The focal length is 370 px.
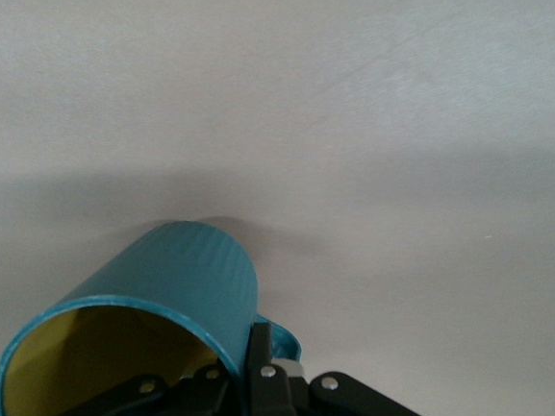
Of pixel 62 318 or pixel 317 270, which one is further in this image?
pixel 317 270

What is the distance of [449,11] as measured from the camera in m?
0.203

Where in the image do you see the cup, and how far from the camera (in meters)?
(156, 310), 0.117 meters

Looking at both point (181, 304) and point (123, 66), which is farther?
point (123, 66)

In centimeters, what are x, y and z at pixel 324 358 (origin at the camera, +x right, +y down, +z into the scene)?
(3.1, 9.9, 24.3)

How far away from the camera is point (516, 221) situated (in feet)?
0.743

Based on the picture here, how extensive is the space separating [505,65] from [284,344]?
0.659ft

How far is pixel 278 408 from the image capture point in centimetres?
9.3

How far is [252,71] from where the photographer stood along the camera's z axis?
209mm

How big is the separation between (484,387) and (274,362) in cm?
19.1

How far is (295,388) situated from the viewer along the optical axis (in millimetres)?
115

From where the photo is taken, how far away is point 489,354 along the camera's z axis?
244 mm

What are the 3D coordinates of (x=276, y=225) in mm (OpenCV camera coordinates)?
(-1, 10, 226)

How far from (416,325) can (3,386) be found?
0.216 metres

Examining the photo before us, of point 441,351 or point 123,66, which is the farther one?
point 441,351

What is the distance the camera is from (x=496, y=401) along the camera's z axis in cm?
25.0

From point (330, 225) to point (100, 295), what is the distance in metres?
0.141

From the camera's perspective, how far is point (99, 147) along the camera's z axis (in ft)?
0.689
